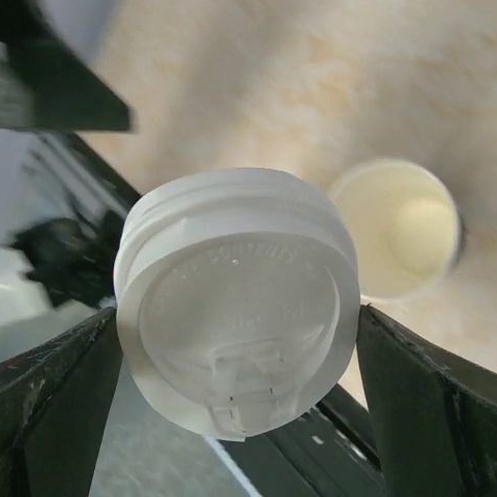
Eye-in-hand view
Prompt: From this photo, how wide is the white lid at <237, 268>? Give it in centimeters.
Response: 7.0

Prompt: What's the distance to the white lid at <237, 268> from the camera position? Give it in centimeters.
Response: 12.4

